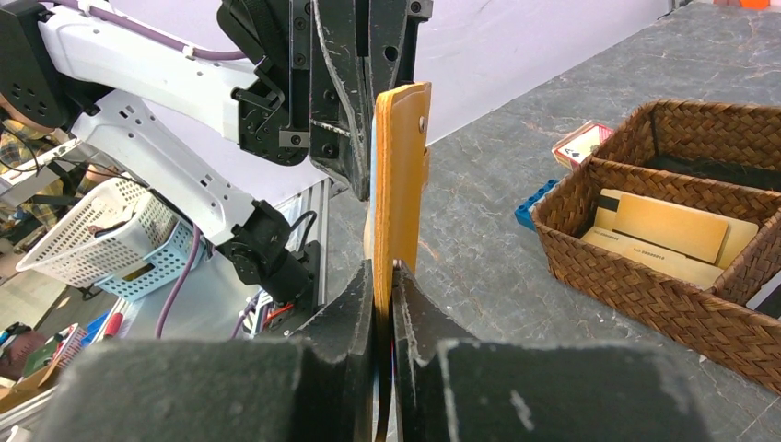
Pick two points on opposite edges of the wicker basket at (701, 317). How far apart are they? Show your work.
True size ≈ 12.0 cm
Edge pixels: (645, 324), (718, 181)
Size in pixels = √((718 − 645)² + (324 − 181)²) = 161 px
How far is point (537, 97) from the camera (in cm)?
66.2
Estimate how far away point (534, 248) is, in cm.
43.8
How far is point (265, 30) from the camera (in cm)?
27.9
